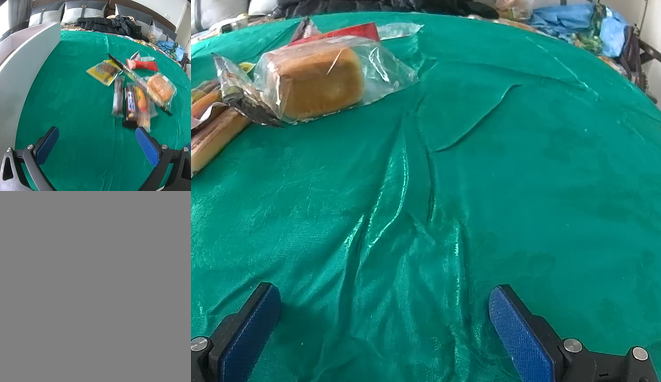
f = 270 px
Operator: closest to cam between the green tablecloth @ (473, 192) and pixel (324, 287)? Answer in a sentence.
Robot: It's pixel (324, 287).
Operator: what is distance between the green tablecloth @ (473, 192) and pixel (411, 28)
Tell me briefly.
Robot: About 34.2cm.
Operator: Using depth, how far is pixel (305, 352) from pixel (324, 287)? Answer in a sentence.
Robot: I get 3.1cm.
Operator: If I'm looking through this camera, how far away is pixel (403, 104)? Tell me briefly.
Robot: Looks like 22.3cm.
